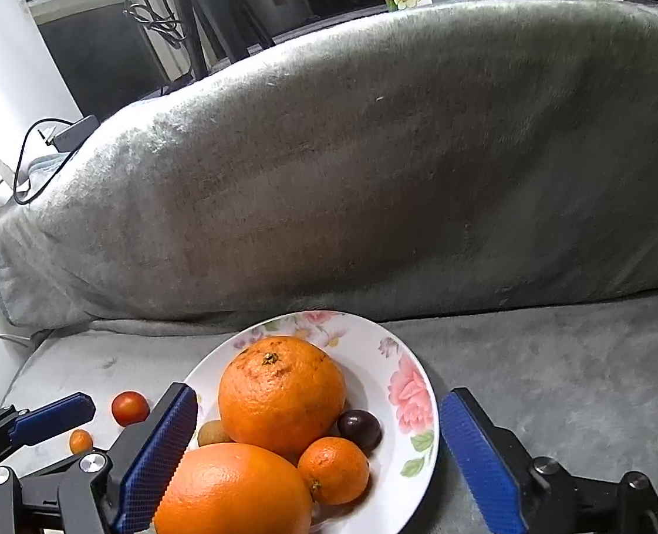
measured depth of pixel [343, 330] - 23 centimeters.
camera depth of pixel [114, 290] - 31 centimeters.
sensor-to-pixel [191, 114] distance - 19 centimeters.
